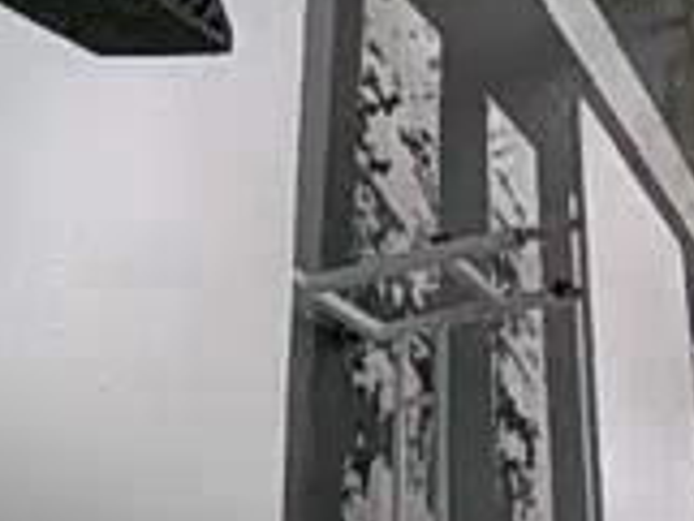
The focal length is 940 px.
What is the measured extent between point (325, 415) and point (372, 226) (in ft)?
1.73

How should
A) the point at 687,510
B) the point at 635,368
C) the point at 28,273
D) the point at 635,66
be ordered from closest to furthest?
the point at 28,273 → the point at 635,368 → the point at 687,510 → the point at 635,66

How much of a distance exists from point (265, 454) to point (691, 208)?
5415 millimetres

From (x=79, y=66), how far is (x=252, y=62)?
0.541ft

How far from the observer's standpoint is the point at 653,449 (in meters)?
1.41

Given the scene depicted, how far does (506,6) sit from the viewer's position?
343.5 centimetres

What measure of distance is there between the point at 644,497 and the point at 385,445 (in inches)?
35.25

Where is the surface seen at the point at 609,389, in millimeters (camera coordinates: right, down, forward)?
(373, 185, 1292)

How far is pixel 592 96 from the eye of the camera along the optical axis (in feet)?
13.57

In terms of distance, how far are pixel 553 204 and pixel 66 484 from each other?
3.08m

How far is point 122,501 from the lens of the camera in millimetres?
538

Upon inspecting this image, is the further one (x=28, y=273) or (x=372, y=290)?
(x=372, y=290)

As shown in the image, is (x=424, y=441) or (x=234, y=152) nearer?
(x=234, y=152)

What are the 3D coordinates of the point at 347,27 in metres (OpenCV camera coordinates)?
(0.015, -0.570, 2.411)

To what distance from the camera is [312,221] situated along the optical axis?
2095 mm

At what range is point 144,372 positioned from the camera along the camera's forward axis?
573 mm

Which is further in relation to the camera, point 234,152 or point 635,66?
point 635,66

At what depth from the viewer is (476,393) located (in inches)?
101.68

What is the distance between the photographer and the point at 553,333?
3.17m

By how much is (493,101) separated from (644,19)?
110.87 inches

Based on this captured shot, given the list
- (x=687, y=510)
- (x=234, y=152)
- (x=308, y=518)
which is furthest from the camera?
(x=308, y=518)

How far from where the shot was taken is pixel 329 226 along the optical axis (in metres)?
2.15

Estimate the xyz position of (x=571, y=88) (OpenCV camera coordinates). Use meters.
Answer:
(0.935, -0.724, 3.862)
